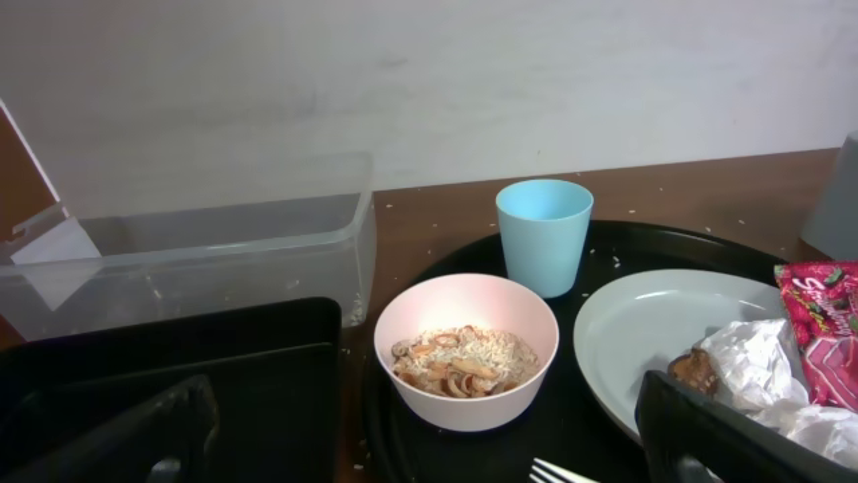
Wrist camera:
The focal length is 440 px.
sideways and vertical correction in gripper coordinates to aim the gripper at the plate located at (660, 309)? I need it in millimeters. The in-plane displacement from the gripper axis to the plate located at (660, 309) amounts to 185 millimeters to the right and 129 millimeters down.
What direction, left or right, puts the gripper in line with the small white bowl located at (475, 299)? I'd say right.
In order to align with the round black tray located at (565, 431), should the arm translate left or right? The round black tray located at (565, 431)? right.
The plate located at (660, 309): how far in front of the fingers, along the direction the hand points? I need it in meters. 0.219 meters from the fingertips.
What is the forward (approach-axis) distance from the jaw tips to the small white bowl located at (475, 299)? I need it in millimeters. About 205 millimeters, forward only.
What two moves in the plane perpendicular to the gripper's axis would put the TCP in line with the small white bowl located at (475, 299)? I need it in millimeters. Move 34 millimeters to the right and 110 millimeters down.
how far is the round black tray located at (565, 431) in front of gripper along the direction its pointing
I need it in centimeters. Around 11.8 centimeters to go.
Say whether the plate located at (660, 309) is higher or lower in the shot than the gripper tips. The plate located at (660, 309) is higher in the shot.
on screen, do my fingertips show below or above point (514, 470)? The fingertips appear above point (514, 470) in the photo.
